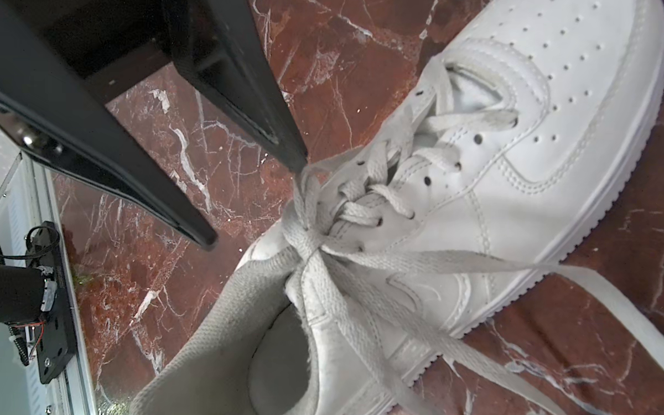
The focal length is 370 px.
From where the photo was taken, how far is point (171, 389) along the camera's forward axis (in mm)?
163

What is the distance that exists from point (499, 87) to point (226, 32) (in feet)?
0.342

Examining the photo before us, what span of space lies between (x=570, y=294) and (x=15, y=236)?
0.738m

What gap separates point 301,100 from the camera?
12.13 inches

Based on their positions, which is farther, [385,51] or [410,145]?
[385,51]

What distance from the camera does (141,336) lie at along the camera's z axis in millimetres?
361

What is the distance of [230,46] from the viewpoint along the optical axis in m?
0.125

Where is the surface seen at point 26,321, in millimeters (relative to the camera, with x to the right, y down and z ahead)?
(-368, 130, 446)

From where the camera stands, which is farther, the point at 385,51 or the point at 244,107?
the point at 385,51

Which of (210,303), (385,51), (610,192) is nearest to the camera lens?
(610,192)

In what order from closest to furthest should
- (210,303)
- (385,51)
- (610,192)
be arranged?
(610,192), (385,51), (210,303)

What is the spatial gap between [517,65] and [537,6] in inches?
1.17

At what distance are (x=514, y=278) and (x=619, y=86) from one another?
8.1 cm

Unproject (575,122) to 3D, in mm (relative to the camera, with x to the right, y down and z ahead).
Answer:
(95, -31, 148)

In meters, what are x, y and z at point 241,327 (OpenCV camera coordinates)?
(-0.044, 0.055, 0.178)

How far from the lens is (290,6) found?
341mm

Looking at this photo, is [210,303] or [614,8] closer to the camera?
[614,8]

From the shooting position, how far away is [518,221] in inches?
6.01

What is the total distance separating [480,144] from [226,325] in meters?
0.134

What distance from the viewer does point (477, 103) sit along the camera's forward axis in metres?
0.156

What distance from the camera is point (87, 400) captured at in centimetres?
39.0

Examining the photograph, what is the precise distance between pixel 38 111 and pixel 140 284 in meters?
0.323

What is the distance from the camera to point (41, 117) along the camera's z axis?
97 millimetres
